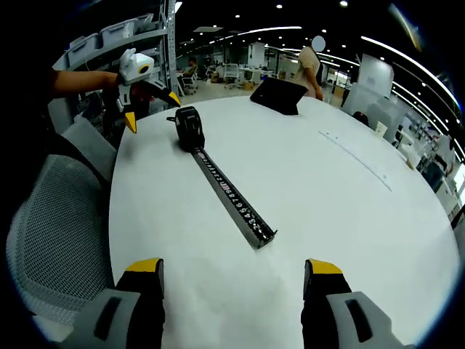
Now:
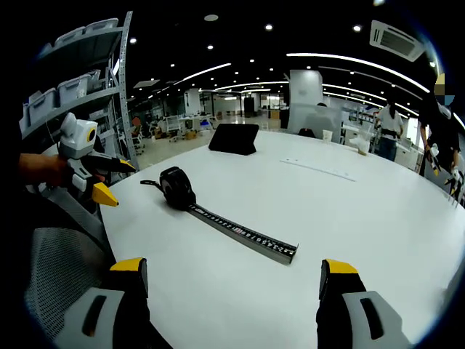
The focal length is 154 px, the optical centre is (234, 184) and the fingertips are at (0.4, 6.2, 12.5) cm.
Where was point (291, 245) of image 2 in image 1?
[269, 227]
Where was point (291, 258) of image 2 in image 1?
[262, 243]
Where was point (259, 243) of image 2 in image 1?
[237, 210]
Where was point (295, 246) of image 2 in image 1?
[273, 231]
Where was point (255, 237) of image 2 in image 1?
[237, 200]
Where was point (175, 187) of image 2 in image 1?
[183, 125]
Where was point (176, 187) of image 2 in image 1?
[184, 125]
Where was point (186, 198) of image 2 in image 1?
[195, 139]
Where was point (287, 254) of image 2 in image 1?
[259, 236]
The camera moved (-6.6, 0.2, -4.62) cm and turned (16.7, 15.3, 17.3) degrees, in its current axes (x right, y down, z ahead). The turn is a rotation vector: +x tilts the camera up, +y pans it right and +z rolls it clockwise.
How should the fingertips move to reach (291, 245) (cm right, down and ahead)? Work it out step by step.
In image 1: (269, 227)
Lens distortion: too large to triangulate
Depth ≈ 21.1 cm
Right of the camera ≈ 8.6 cm
Down from the camera ≈ 9.2 cm
Offset = (right, down, depth) - fingertips = (8.6, 9.2, 21.1) - (0.4, 6.2, 12.5) = (8.2, 3.0, 8.6) cm
Between the fingers? no
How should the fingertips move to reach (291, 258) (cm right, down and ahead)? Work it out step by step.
In image 1: (262, 243)
Lens distortion: too large to triangulate
Depth ≈ 19.3 cm
Right of the camera ≈ 8.2 cm
Down from the camera ≈ 10.6 cm
Offset = (right, down, depth) - fingertips = (8.2, 10.6, 19.3) - (0.4, 6.2, 12.5) = (7.8, 4.4, 6.8) cm
Between the fingers? no
